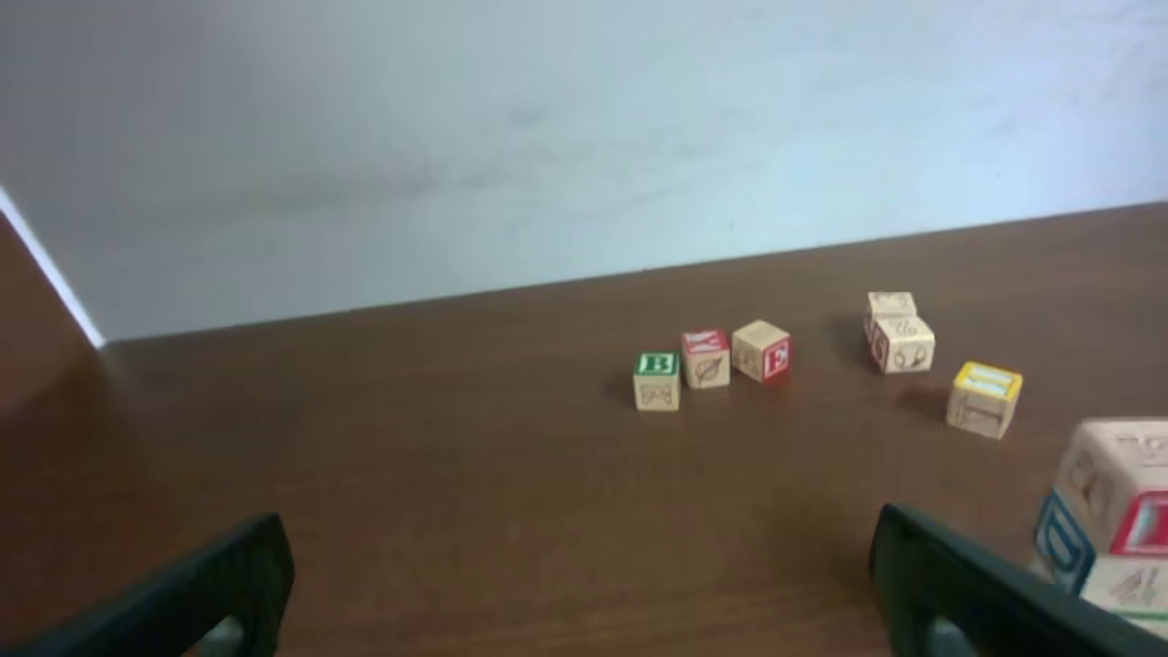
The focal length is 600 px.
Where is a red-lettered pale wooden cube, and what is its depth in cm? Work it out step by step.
Position in the image: (703, 345)
Edge pixels: (704, 331), (709, 388)
Size in pixels = sqrt((709 - 704)^2 + (388 - 331)^2) = 57 px
True size ≈ 4.1 cm
Depth = focal length * true size / size in pixels = 600 * 4.1 / 57 = 43.2 cm
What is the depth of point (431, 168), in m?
0.566
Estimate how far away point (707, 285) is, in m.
0.577
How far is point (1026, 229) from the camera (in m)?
0.599
